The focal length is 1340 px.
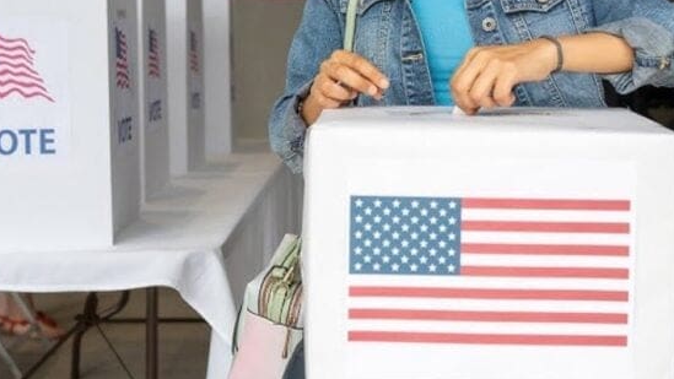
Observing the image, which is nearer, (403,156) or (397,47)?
(403,156)

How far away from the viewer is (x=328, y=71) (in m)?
1.38

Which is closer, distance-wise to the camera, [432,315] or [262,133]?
[432,315]

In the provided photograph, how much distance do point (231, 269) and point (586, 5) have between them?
2.99 feet

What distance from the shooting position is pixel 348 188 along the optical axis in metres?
1.20

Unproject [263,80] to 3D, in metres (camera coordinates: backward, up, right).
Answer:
(-6.16, 0.50, -0.34)

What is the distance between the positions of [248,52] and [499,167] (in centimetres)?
507

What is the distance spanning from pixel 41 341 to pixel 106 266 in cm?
184

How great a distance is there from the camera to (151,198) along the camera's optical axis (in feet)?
8.27

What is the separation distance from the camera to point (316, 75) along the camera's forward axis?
1529mm

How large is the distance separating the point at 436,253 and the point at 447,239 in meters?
0.02

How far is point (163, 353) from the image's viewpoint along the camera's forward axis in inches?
134

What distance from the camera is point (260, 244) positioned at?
2.72 metres

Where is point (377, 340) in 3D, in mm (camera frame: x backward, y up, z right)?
(-1256, -141, 38)

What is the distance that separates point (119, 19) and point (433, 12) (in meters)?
0.69

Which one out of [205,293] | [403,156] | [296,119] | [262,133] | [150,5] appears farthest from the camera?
[262,133]

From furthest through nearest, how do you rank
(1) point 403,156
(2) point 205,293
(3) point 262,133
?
(3) point 262,133
(2) point 205,293
(1) point 403,156

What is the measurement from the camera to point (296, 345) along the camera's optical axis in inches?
57.1

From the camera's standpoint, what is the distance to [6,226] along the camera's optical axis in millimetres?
1916

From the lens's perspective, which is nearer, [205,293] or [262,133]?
[205,293]

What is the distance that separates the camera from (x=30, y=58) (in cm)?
186

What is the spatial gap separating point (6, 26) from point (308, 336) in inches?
31.8

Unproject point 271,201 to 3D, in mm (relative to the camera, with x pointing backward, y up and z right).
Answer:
(-2999, -27, -145)
